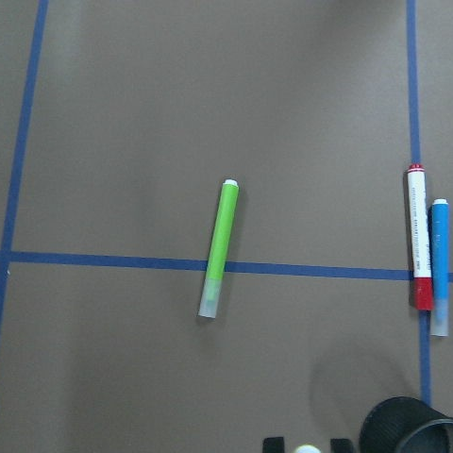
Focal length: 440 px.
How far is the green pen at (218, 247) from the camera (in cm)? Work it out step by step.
Physical size ~ 13.2 cm
Opposite edges: (206, 316), (231, 179)
Apparent size = sqrt((231 - 206)**2 + (316 - 179)**2) = 139 px
Distance from the camera = focal length * physical size / apparent size = 440 * 13.2 / 139 = 41.8 cm
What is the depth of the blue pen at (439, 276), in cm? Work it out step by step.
Physical size ~ 13.2 cm
Opposite edges: (439, 335), (440, 199)
Apparent size = sqrt((440 - 439)**2 + (335 - 199)**2) = 136 px
Distance from the camera = focal length * physical size / apparent size = 440 * 13.2 / 136 = 42.7 cm
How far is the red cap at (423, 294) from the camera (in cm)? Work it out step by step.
Physical size ~ 3.0 cm
Opposite edges: (422, 277), (424, 309)
Apparent size = sqrt((424 - 422)**2 + (309 - 277)**2) = 32 px
Distance from the camera = focal length * physical size / apparent size = 440 * 3.0 / 32 = 41.2 cm
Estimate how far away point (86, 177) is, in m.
0.432
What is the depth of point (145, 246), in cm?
42.3
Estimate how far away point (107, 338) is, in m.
0.406
